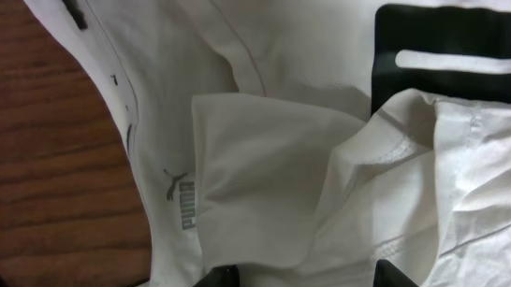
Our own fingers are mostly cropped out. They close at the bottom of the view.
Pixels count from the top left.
To get the tool pointing straight at the fabric at (442,186), which way do I go and by how much? (Unit: m) Translate 0.060 m right and 0.010 m up.
How far is the fabric at (442,186) from me, looking through this camera? (Unit: m) Roughly 0.126 m.
